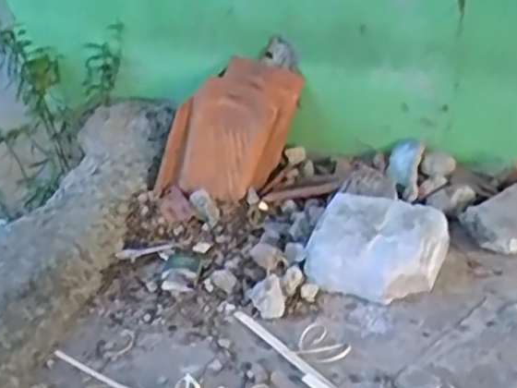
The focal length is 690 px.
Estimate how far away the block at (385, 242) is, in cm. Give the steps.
Opposite edges: (305, 248), (448, 248)
Real span ~ 27.5 cm
Span in the image = 448 - 305 = 143 px
Distance = focal length * real span / span in the image = 690 * 27.5 / 143 = 132.7 cm
